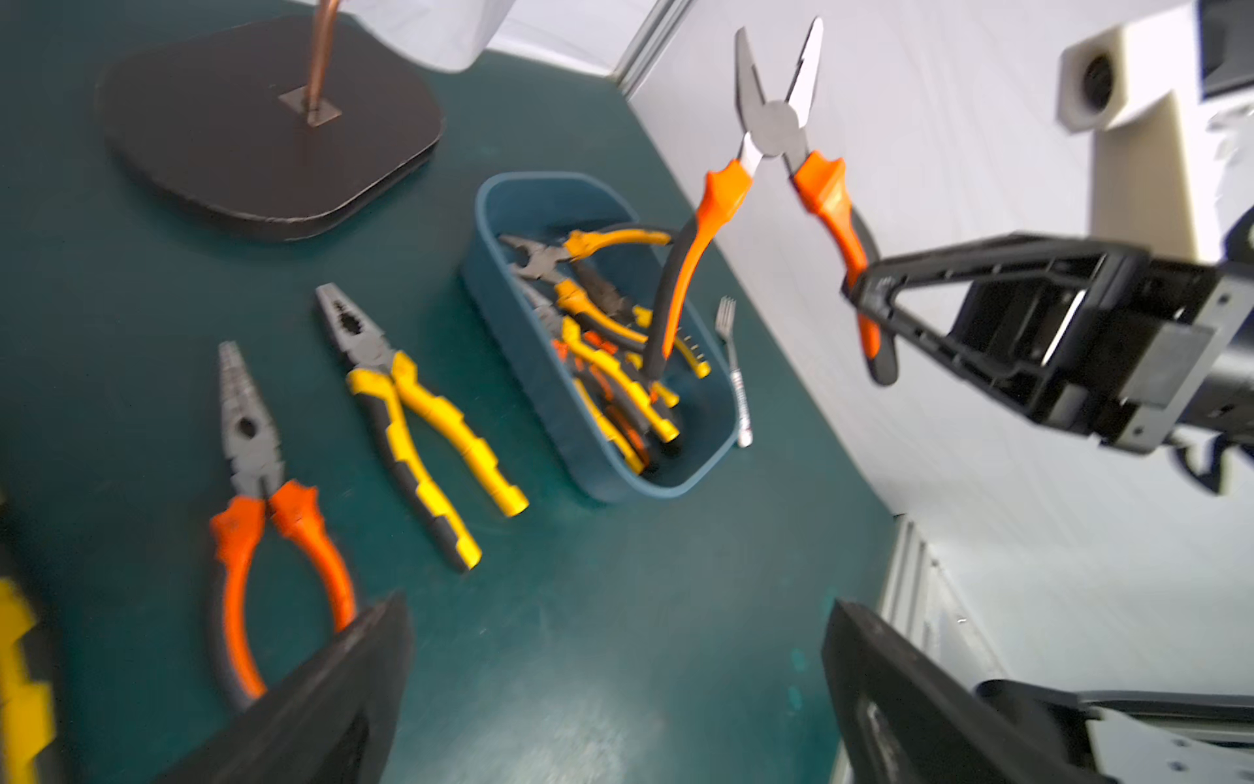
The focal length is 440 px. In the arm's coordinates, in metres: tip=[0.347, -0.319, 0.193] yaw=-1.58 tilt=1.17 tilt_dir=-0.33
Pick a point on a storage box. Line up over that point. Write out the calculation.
Storage box: at (516, 318)
Going straight down, the gripper lands at: (401, 668)
Gap right in the picture ≈ 0.013 m
Gap up in the picture ≈ 0.187 m
Picture right, in the arm's axes = (cos(yaw), sin(yaw)) = (cos(-1.58), sin(-1.58)) = (-0.009, -1.000)
Picture up, in the arm's axes = (-sin(yaw), cos(yaw)) = (1.000, -0.009)
Move = gap right · picture right + gap up · picture up = 0.013 · (-0.009, -1.000) + 0.187 · (1.000, -0.009) = (0.187, -0.015) m
Target = tip + move = (0.347, -0.319) + (0.187, -0.015) = (0.534, -0.334) m
Distance to move = √(0.187² + (-0.015)²) = 0.188 m
Lined up before moving (within 0.02 m)? 0.188 ≥ 0.02, so no
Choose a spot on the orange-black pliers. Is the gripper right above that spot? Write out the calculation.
Orange-black pliers: at (773, 130)
Going straight down, the gripper lands at: (401, 668)
Gap right in the picture ≈ 0.047 m
Gap up in the picture ≈ 0.173 m
Picture right, in the arm's axes = (cos(yaw), sin(yaw)) = (cos(-1.58), sin(-1.58)) = (-0.009, -1.000)
Picture up, in the arm's axes = (-sin(yaw), cos(yaw)) = (1.000, -0.009)
Move = gap right · picture right + gap up · picture up = 0.047 · (-0.009, -1.000) + 0.173 · (1.000, -0.009) = (0.173, -0.049) m
Target = tip + move = (0.347, -0.319) + (0.173, -0.049) = (0.520, -0.368) m
Distance to move = √(0.173² + (-0.049)²) = 0.180 m
Lined up (within 0.02 m)? 0.180 ≥ 0.02, so no
